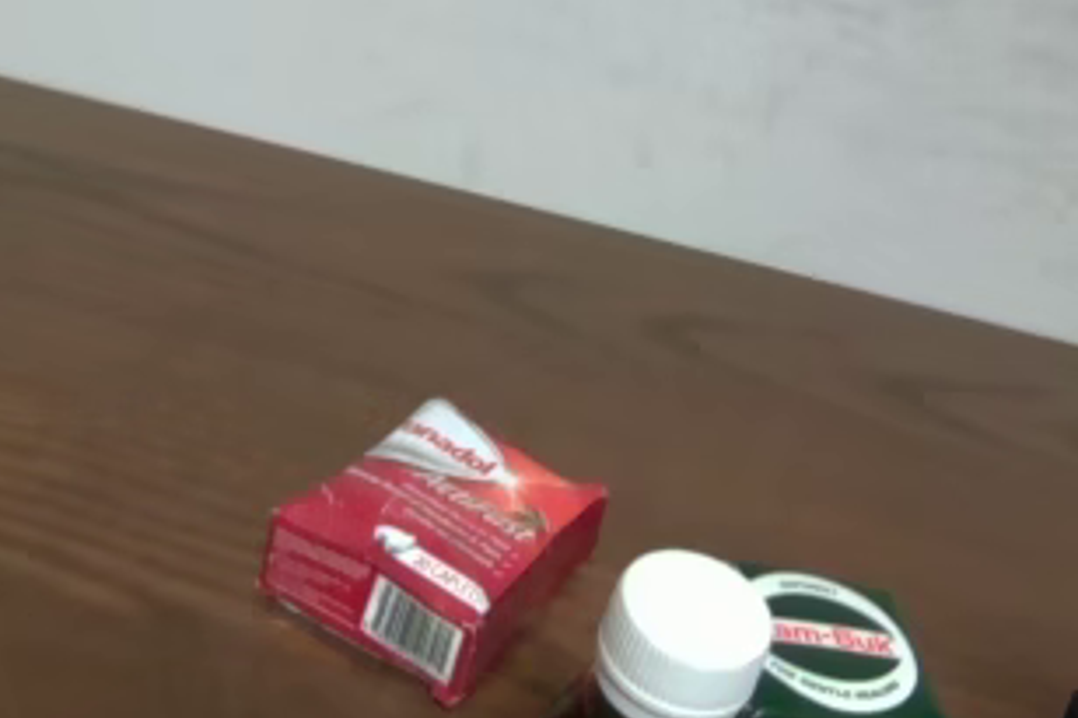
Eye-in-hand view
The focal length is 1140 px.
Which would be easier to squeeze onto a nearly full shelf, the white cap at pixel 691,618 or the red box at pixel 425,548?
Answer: the white cap
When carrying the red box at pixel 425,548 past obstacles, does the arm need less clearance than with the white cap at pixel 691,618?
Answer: no
